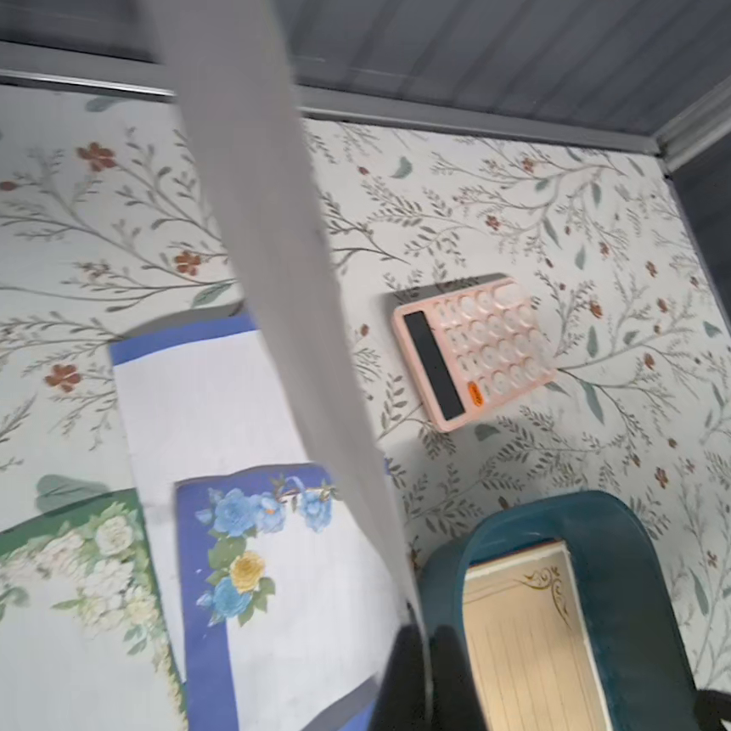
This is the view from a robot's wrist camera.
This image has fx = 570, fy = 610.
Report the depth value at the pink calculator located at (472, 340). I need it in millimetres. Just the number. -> 419
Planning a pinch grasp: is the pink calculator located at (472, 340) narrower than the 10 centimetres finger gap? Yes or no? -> Yes
